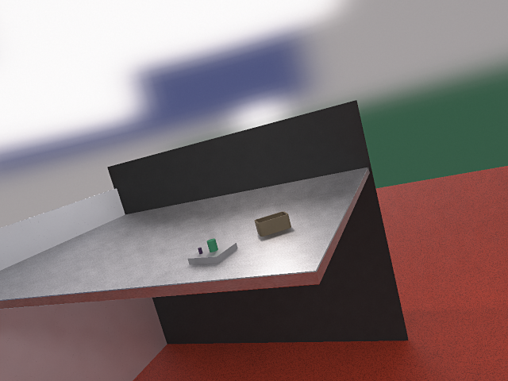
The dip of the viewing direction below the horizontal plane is 9 degrees.
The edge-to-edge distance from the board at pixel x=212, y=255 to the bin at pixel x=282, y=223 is 0.089 metres.
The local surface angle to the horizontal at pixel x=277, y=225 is 90 degrees.
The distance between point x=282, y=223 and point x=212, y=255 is 0.238 metres.
